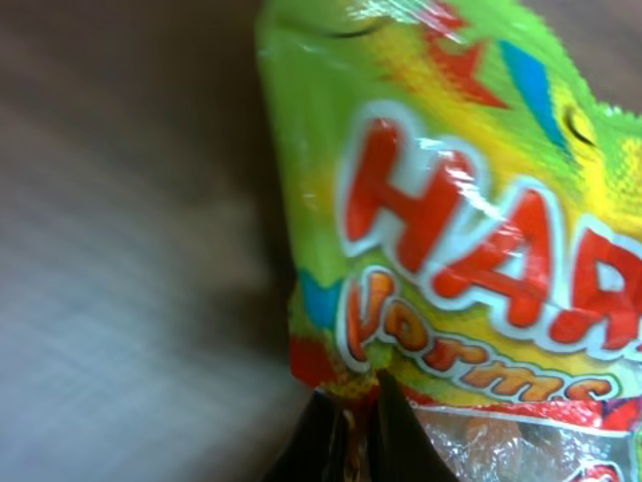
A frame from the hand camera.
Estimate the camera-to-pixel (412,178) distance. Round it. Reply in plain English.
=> Pixel (412,178) has a depth from the camera of 3 inches.
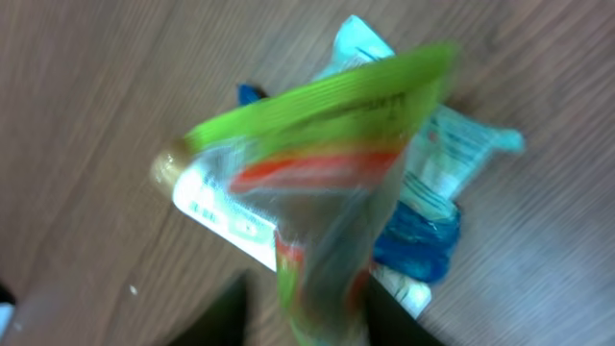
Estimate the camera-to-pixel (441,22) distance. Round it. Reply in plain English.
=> Pixel (441,22) has a depth from the camera of 8 inches.
